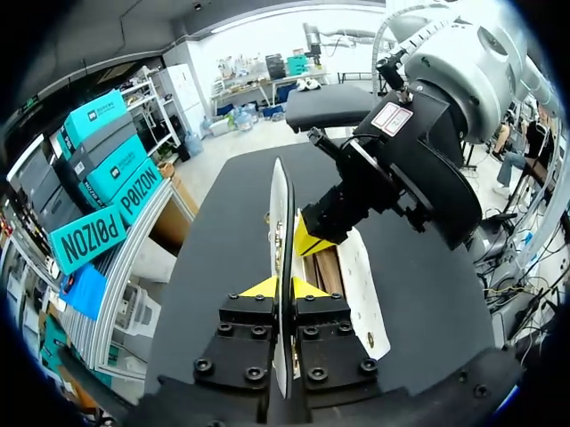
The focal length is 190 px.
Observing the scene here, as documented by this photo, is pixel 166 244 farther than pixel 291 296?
Yes

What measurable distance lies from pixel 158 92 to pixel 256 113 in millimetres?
2333

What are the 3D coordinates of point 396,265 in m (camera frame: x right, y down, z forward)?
(0.209, 0.101, 0.297)

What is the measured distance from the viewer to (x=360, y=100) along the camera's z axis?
1082 mm

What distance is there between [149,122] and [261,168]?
3389 mm

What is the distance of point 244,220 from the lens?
1.558ft

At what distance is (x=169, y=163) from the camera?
36.54 inches

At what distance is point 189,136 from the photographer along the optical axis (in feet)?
10.076

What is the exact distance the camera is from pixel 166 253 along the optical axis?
42.25 inches

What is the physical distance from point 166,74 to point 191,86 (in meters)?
0.901

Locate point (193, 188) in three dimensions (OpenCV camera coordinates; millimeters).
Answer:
(-1282, -333, 2433)

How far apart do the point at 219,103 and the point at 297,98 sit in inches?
146.74

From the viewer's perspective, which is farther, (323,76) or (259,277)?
(323,76)

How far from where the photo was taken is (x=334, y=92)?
1369mm

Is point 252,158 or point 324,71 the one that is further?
point 324,71

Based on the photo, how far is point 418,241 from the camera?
0.316 meters

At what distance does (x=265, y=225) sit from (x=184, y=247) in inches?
9.18

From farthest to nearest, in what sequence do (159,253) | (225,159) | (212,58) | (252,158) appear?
(212,58), (225,159), (159,253), (252,158)

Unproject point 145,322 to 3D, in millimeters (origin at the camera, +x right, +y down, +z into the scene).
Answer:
(-795, 635, 715)

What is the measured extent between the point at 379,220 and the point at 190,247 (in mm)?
471

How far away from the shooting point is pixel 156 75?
99.09 inches

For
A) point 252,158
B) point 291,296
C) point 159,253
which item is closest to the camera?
point 291,296

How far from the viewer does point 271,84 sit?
3.806 metres
